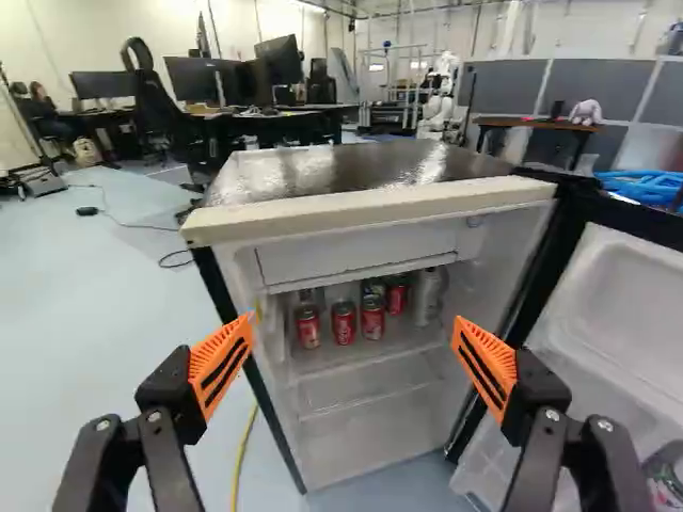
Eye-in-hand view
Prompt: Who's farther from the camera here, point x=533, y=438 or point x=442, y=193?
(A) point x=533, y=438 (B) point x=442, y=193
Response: (B) point x=442, y=193

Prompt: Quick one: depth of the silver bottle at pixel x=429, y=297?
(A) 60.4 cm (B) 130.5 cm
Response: (A) 60.4 cm

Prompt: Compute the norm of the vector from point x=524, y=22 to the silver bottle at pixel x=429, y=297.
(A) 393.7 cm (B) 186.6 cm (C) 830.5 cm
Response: (A) 393.7 cm

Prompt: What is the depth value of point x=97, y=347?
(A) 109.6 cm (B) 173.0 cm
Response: (A) 109.6 cm

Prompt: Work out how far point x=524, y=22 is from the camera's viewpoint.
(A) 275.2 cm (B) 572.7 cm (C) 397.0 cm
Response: (A) 275.2 cm

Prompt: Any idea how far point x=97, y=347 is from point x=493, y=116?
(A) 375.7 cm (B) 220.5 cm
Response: (A) 375.7 cm

